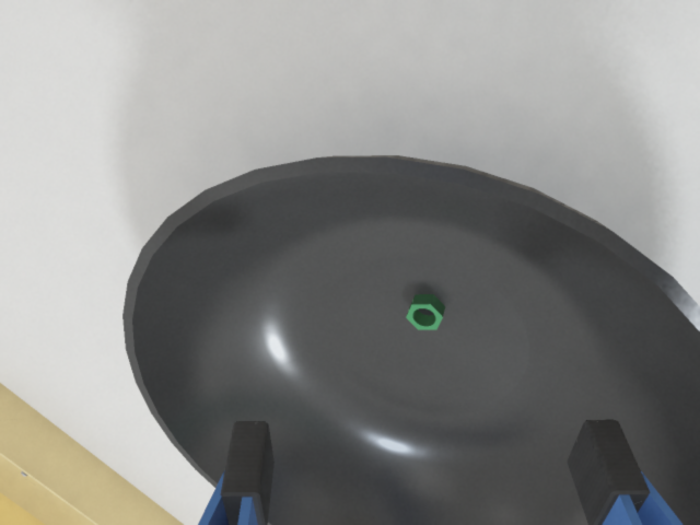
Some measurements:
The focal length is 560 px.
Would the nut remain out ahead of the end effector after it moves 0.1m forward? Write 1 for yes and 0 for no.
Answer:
0
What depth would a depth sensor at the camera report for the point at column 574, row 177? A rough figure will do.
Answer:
0.14m
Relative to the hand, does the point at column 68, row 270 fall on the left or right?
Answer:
left
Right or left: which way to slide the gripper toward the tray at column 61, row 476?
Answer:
left
